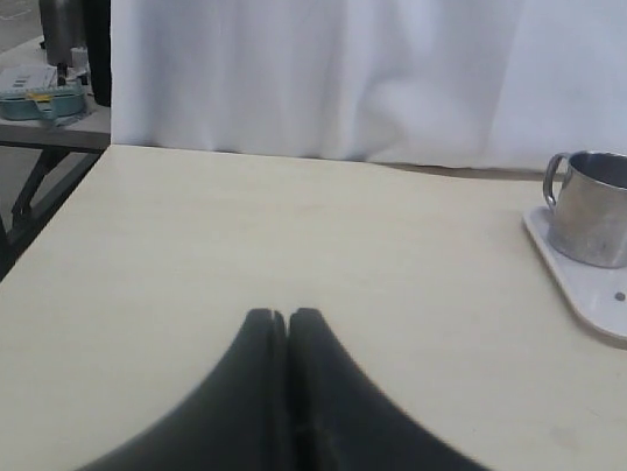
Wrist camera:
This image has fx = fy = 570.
the point at [266, 375] depth (from camera): 8.8 centimeters
the point at [293, 205] z-depth: 60.8 centimeters
closer to viewer the point at [559, 386] vs the point at [316, 299]: the point at [559, 386]
the point at [579, 423] camera distance: 38.3 centimeters
distance the point at [266, 375] to the point at [316, 299]: 38.9 centimeters
camera depth of the point at [625, 321]: 48.1 centimeters
